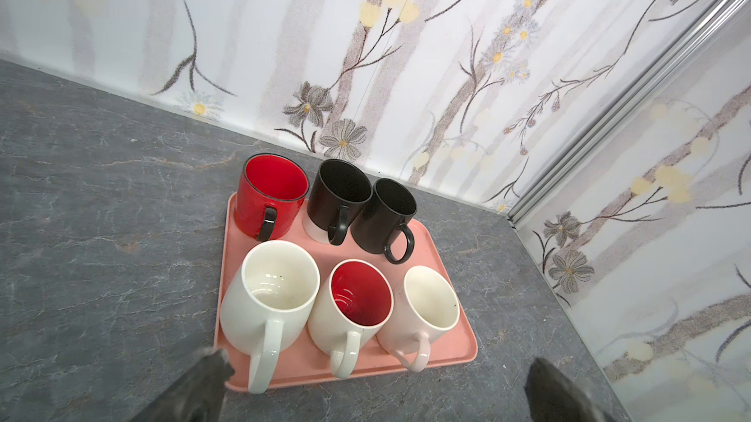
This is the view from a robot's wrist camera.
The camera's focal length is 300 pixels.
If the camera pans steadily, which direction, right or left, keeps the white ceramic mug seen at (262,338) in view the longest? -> Left.
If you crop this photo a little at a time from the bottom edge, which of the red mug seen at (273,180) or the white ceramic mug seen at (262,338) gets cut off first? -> The white ceramic mug.
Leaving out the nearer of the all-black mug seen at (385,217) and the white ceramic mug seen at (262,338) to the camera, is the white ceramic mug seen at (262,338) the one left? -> No.
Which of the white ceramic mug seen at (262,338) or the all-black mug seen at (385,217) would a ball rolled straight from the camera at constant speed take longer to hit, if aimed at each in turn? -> The all-black mug.
